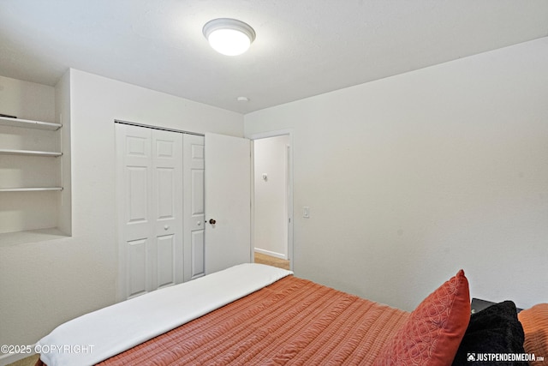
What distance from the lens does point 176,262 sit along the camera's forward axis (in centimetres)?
303

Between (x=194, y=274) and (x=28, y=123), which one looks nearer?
(x=28, y=123)

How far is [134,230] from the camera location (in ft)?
8.75

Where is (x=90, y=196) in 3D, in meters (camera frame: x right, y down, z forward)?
(-1.68, 0.13, 2.34)

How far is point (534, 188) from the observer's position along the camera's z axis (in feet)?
5.87

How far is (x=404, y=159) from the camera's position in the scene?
2.36 meters

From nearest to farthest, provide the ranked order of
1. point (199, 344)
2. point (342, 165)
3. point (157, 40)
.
point (199, 344)
point (157, 40)
point (342, 165)

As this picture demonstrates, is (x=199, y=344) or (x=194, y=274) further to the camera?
(x=194, y=274)

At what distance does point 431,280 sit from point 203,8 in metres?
2.64

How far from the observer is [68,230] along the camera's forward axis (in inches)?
91.0

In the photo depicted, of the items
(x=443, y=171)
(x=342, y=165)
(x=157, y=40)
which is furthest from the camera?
(x=342, y=165)

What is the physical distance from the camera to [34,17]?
1543 millimetres

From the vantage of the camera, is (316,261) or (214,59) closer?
(214,59)

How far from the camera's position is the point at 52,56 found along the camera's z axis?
6.61 feet

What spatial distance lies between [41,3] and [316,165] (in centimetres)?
250

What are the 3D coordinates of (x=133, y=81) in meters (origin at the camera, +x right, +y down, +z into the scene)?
(-1.40, -1.01, 2.55)

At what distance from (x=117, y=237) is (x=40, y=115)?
4.75ft

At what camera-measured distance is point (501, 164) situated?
191cm

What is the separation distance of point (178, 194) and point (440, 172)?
269cm

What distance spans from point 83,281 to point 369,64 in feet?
10.3

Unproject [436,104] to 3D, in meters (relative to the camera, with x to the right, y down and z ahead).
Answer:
(1.38, -0.67, 2.18)

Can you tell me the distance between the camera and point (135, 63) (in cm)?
214

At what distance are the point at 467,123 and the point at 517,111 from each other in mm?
296
